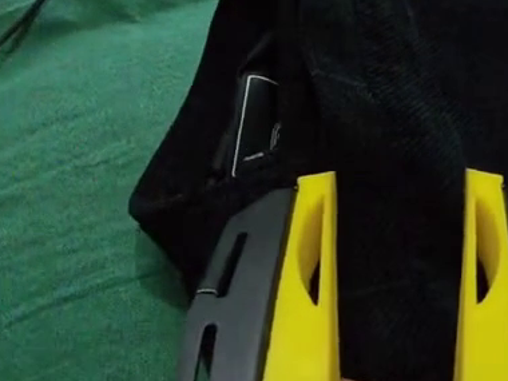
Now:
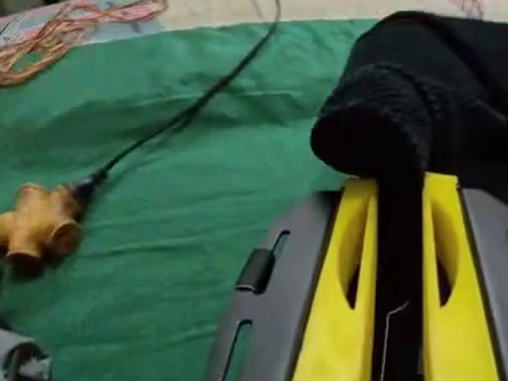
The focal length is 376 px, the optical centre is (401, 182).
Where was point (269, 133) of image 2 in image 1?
[112, 34]
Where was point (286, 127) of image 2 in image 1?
[135, 24]
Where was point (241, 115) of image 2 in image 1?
[80, 17]
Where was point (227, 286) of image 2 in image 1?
[54, 245]
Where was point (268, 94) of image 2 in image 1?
out of view
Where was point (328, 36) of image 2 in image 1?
out of view
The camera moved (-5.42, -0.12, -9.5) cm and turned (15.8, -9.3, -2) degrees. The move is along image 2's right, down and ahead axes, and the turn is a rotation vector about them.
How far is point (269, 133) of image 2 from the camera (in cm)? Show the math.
In image 1: (112, 34)
Lens distortion: too large to triangulate
Estimated depth ≈ 42.7 cm
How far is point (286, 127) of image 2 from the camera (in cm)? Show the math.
In image 1: (135, 24)
Lens distortion: too large to triangulate
Estimated depth ≈ 44.0 cm
